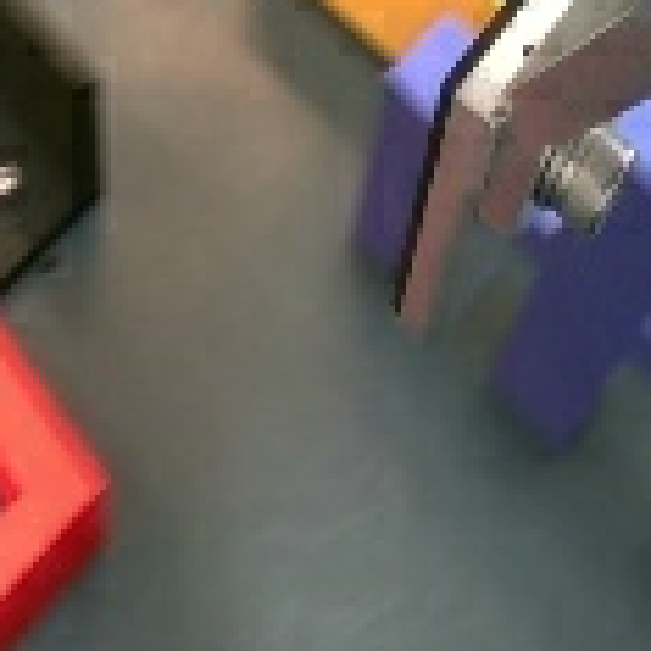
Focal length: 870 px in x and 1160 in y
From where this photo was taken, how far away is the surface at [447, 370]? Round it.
32cm
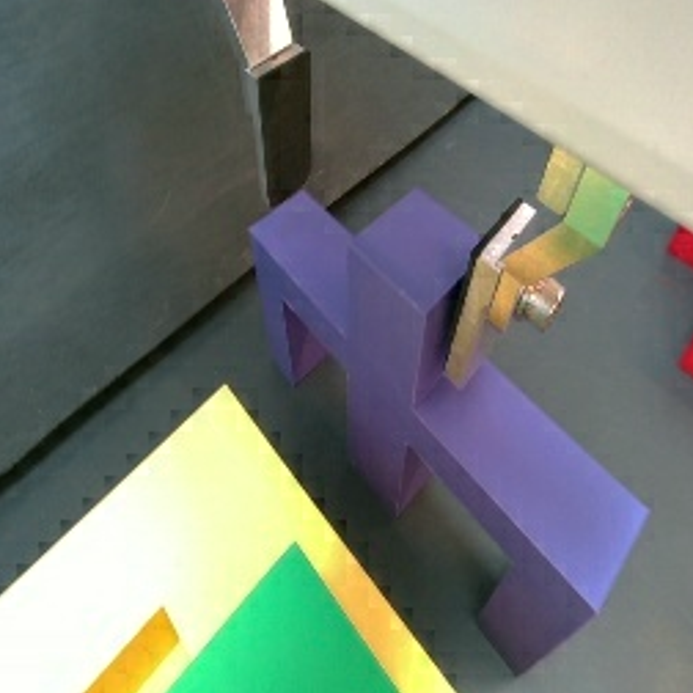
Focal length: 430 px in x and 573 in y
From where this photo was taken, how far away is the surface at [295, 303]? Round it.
18cm
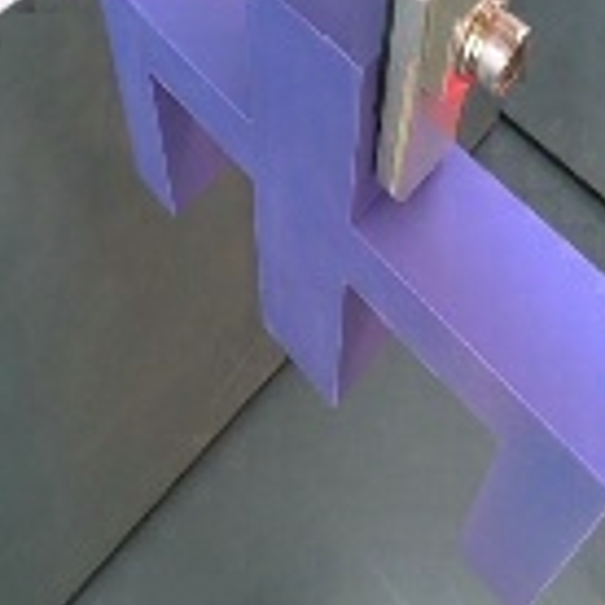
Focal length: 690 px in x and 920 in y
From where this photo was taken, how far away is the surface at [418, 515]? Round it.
39cm
